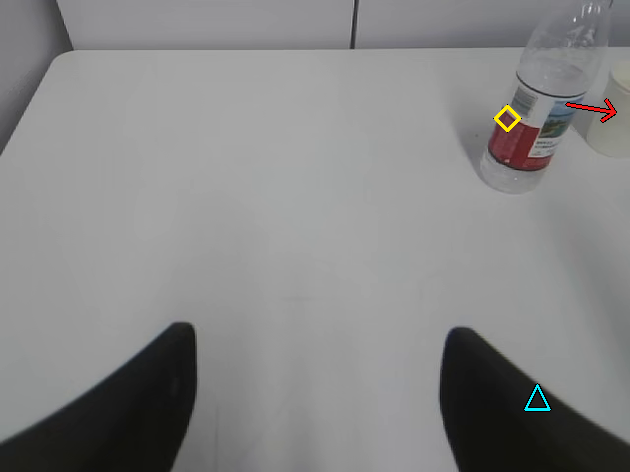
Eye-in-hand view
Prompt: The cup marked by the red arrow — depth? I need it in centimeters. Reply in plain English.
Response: The cup marked by the red arrow has a depth from the camera of 51.8 centimeters.

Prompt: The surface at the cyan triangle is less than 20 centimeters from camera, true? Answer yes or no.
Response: Yes.

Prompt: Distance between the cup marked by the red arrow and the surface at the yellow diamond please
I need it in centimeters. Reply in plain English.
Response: The cup marked by the red arrow and the surface at the yellow diamond are 15.7 centimeters apart.

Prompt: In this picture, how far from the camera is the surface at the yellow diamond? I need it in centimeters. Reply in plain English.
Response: From where the picture was taken, the surface at the yellow diamond is about 45.1 centimeters away.

